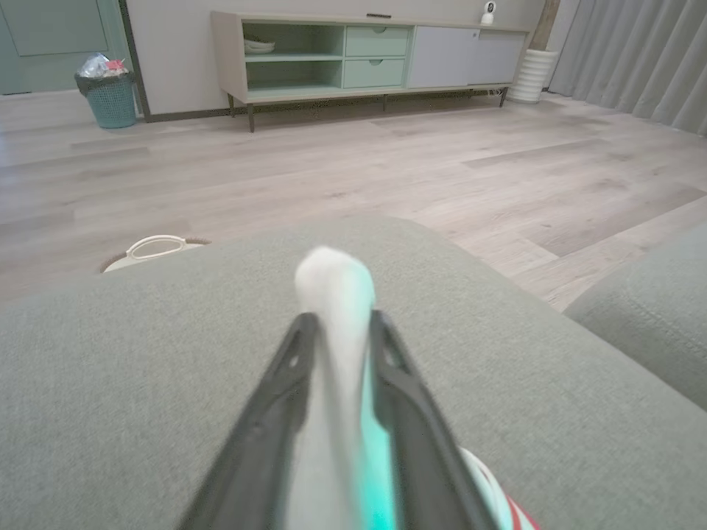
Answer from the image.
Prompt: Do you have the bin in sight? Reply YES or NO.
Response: YES

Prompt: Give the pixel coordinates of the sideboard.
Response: (373,55)

